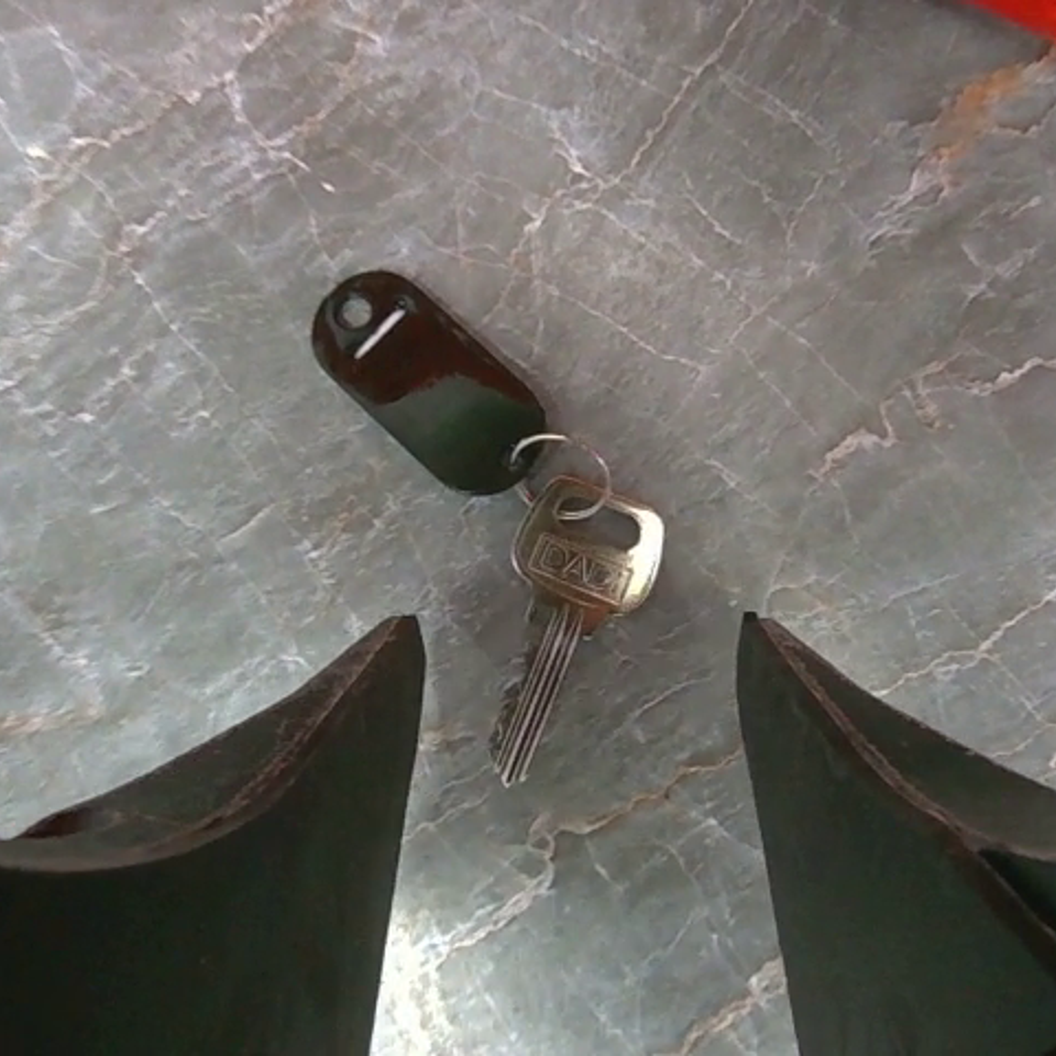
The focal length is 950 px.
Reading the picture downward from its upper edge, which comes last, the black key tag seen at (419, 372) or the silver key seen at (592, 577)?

the silver key

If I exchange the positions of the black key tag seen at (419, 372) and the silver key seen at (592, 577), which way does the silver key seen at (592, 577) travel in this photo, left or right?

left

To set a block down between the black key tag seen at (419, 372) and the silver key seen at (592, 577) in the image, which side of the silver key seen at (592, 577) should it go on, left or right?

left

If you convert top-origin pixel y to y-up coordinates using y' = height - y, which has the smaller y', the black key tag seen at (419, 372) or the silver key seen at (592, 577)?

the silver key

